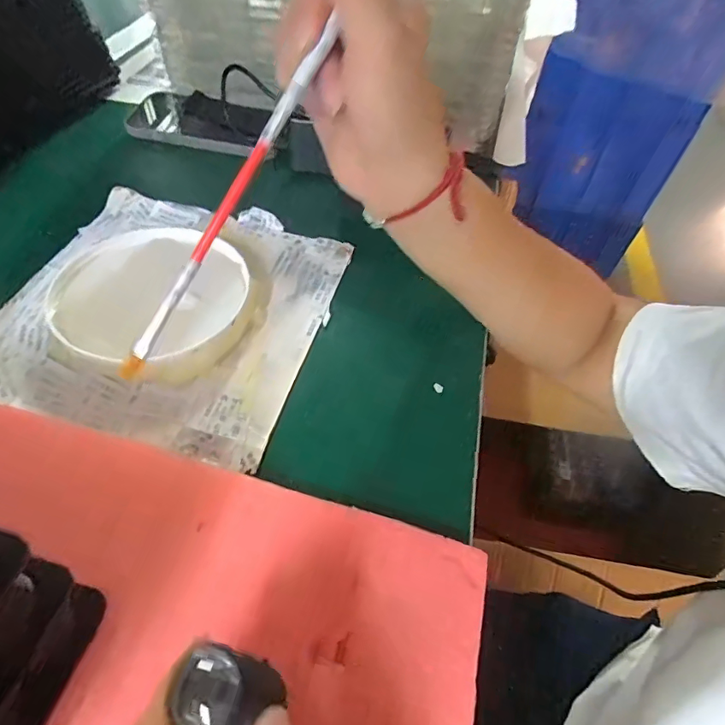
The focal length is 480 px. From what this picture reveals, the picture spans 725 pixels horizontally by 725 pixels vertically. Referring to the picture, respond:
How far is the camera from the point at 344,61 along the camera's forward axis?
0.20 meters

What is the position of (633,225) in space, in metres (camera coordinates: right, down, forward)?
(0.807, -0.409, 1.425)

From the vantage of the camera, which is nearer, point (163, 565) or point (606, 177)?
point (163, 565)

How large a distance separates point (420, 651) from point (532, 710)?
1.205 feet

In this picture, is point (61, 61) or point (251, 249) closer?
point (251, 249)

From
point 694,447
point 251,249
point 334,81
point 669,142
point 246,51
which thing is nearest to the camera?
point 334,81

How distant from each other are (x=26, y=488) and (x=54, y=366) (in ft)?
0.28

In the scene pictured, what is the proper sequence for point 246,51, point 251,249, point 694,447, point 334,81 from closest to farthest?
point 334,81, point 694,447, point 251,249, point 246,51

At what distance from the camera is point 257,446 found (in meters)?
0.26

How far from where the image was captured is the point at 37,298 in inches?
12.12

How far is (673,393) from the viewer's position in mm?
290

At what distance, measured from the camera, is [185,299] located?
301 mm

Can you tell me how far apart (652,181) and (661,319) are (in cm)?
126.5

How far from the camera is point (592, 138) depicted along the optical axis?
123.2cm

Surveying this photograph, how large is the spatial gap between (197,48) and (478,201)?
0.36 meters

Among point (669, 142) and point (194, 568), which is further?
point (669, 142)

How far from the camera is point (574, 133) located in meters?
1.23

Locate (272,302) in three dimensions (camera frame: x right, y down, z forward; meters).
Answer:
(-0.062, -0.042, 0.331)

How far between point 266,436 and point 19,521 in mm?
116

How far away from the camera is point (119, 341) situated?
0.29m

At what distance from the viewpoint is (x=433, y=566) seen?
21.4 cm

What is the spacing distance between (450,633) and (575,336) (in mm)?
219

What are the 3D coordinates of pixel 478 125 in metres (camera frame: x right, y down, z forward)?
(0.110, -0.226, 0.454)
